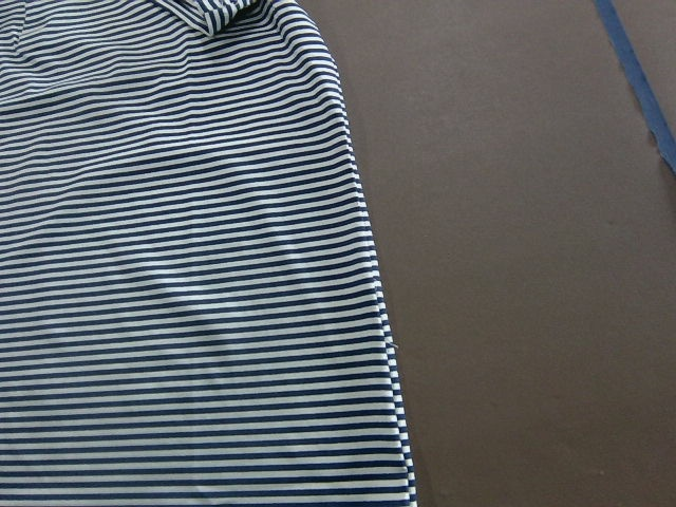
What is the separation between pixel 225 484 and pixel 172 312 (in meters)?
0.104

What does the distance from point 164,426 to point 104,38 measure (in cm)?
29.4

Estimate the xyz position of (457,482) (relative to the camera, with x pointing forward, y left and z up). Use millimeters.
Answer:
(246, -60, -116)

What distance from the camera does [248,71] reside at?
13.43 inches

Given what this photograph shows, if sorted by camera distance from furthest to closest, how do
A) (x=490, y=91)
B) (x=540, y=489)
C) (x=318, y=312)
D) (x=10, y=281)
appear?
(x=10, y=281)
(x=490, y=91)
(x=318, y=312)
(x=540, y=489)

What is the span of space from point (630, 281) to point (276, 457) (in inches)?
8.26

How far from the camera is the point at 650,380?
0.242 meters

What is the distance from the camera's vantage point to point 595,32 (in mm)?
301

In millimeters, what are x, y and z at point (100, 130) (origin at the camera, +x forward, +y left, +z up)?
(352, 172, 88)

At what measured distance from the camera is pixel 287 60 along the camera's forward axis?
334 mm

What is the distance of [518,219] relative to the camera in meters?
0.278

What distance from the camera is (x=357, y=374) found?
10.48 inches

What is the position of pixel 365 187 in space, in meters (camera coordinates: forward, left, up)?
(0.302, -0.016, 0.040)

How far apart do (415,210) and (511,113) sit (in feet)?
0.276

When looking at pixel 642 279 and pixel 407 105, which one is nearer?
pixel 642 279

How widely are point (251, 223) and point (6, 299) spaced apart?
0.570 feet

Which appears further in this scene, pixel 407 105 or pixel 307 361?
pixel 407 105

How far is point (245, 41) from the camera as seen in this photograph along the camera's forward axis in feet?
1.140

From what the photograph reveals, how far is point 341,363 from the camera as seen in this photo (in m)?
0.270

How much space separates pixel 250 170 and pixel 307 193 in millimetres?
42

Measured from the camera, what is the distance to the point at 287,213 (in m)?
0.304

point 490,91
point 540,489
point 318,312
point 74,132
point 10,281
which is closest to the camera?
point 540,489

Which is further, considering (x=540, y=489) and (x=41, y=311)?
(x=41, y=311)
